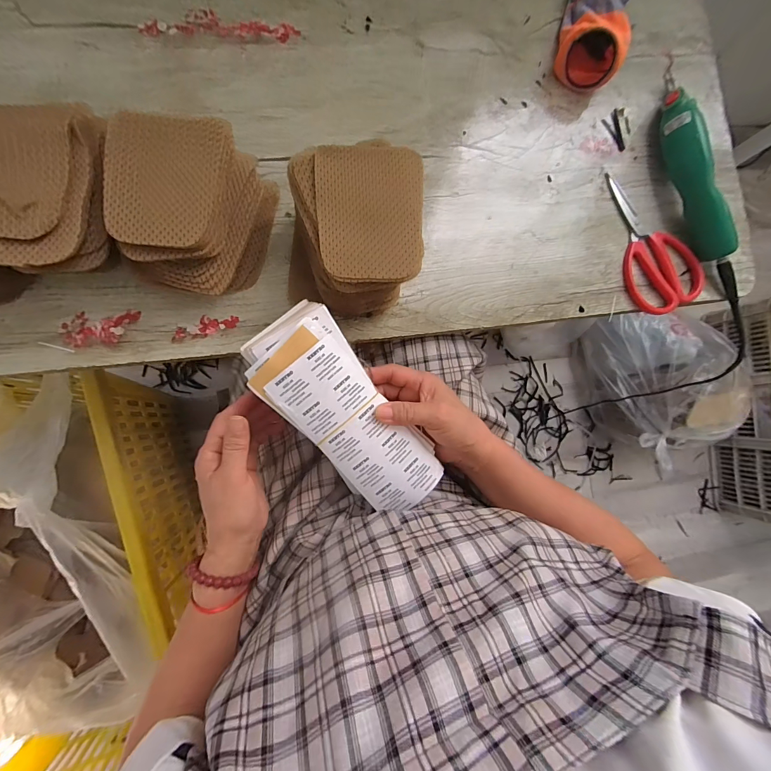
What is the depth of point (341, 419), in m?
0.313
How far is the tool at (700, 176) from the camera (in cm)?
43.2
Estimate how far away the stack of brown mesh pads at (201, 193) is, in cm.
33.9
